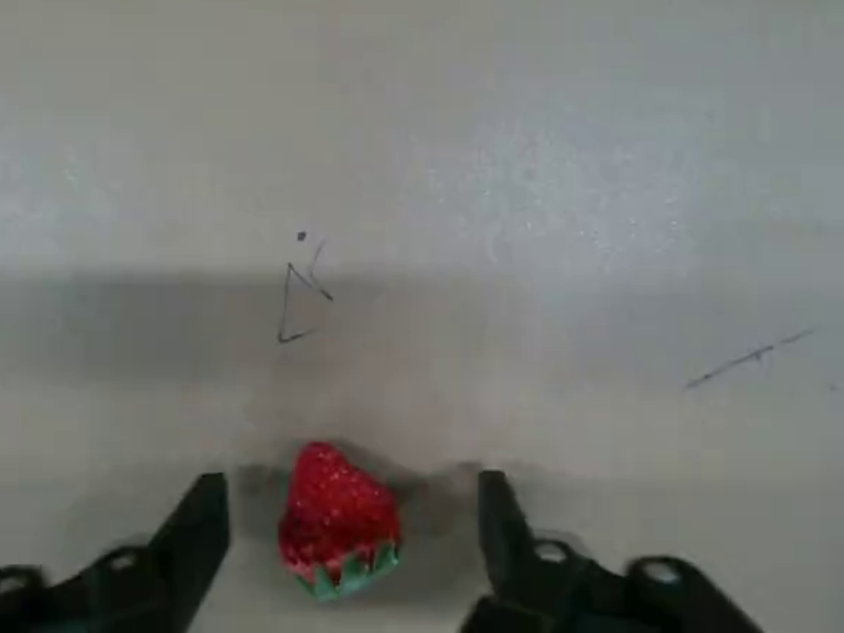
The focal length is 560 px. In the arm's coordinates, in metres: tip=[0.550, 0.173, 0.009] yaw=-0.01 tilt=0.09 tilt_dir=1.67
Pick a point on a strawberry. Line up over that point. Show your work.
Strawberry: at (338, 533)
Going straight down, the gripper lands at: (356, 485)
Gap right in the image: about -0.003 m
Gap up in the image: about -0.005 m
Image right, in the arm's axes = (cos(yaw), sin(yaw)) = (cos(-0.01), sin(-0.01)) = (1.000, -0.010)
Image up, in the arm's axes = (-sin(yaw), cos(yaw)) = (0.010, 1.000)
Move = gap right * image right + gap up * image up = -0.003 * (1.000, -0.010) + (-0.005) * (0.010, 1.000) = (-0.003, -0.005) m
Target = tip + move = (0.550, 0.173) + (-0.003, -0.005) = (0.547, 0.168) m
Distance to move = sqrt((-0.003)^2 + (-0.005)^2) = 0.006 m
Lined up before moving (within 0.02 m)? 0.006 < 0.02, so yes
